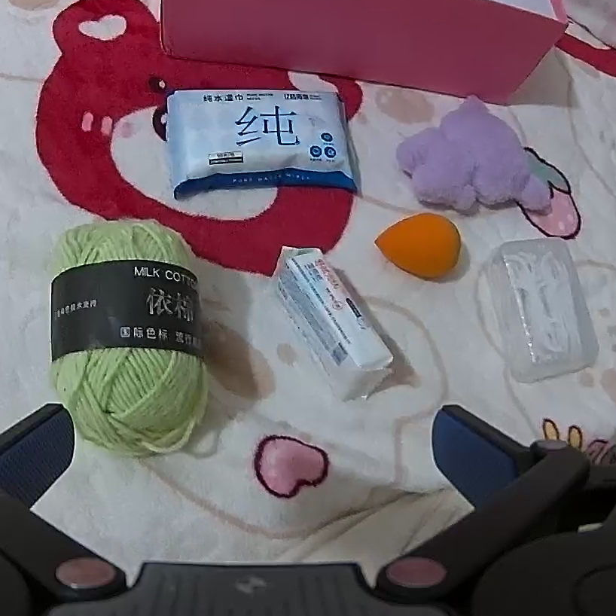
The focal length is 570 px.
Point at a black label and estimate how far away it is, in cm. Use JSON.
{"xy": [121, 301], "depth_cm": 25.0}
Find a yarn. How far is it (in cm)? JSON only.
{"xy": [129, 400], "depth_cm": 24.5}
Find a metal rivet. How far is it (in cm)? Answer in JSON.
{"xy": [410, 573], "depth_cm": 6.1}
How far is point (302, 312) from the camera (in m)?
0.316
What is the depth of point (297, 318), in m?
0.323
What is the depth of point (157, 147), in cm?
36.3
